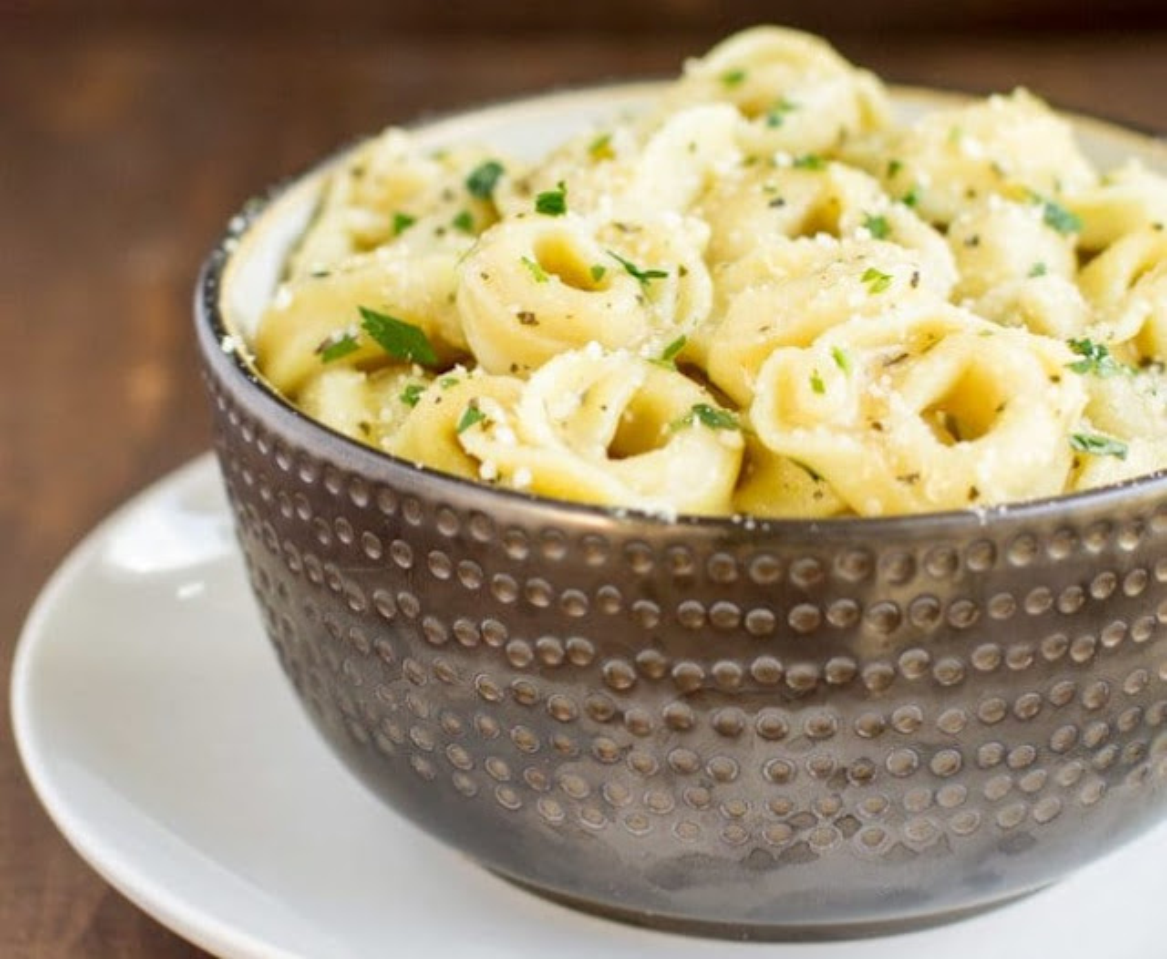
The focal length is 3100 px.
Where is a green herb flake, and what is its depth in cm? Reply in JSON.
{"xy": [398, 338], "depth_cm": 35.5}
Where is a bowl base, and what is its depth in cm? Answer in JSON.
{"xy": [770, 930], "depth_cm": 34.4}
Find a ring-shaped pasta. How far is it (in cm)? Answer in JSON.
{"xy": [925, 411], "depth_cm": 32.8}
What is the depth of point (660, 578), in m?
0.308
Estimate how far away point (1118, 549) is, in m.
0.311
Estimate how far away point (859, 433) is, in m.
0.316
